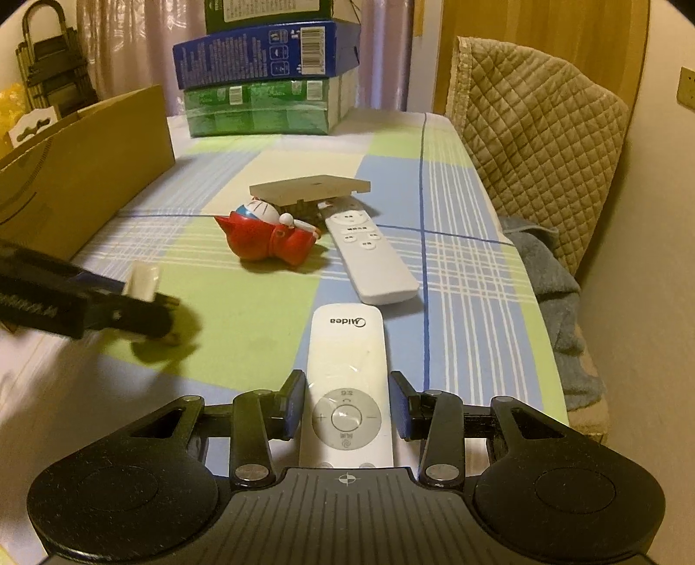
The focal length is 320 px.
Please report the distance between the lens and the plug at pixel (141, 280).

Approximately 6.4in.

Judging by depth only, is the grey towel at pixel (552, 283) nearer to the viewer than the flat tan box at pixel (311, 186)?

No.

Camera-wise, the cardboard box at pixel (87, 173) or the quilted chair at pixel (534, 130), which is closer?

Pretty sure it's the cardboard box.

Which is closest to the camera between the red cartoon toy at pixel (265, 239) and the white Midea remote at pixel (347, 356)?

Looks like the white Midea remote.

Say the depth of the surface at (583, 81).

That's 16.0in.

